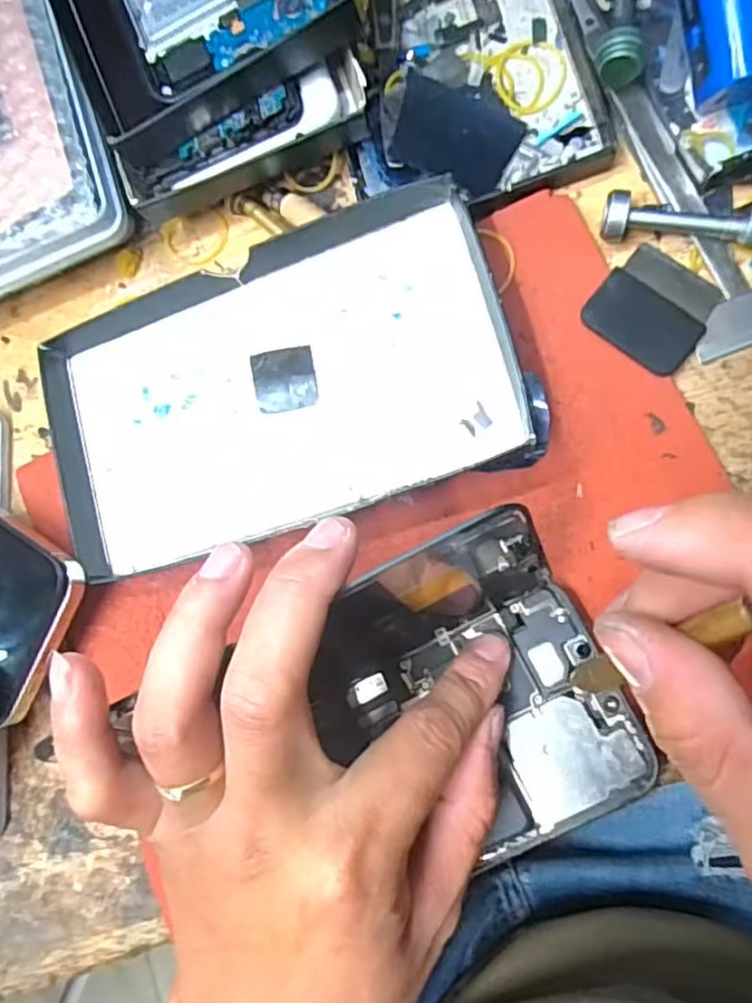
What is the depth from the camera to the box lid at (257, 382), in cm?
26.2
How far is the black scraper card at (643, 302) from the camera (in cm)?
24.1
